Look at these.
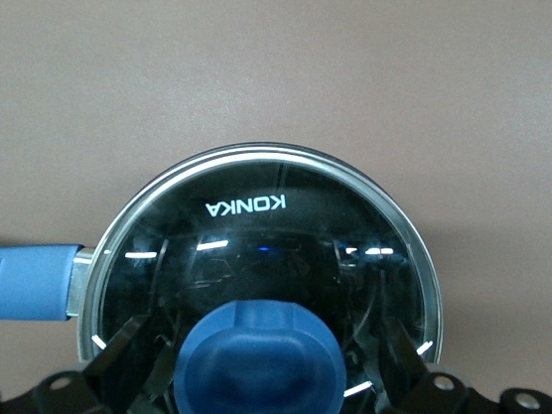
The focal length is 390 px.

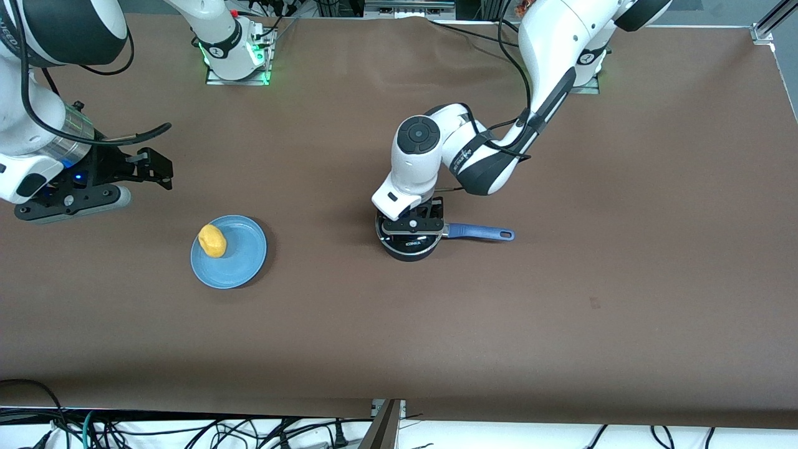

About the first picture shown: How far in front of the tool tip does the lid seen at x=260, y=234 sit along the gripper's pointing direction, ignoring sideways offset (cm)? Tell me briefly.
About 0.8 centimetres, forward only.
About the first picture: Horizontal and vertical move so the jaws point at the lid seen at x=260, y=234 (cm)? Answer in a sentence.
Adjust 0.3 centimetres left and 3.8 centimetres up.
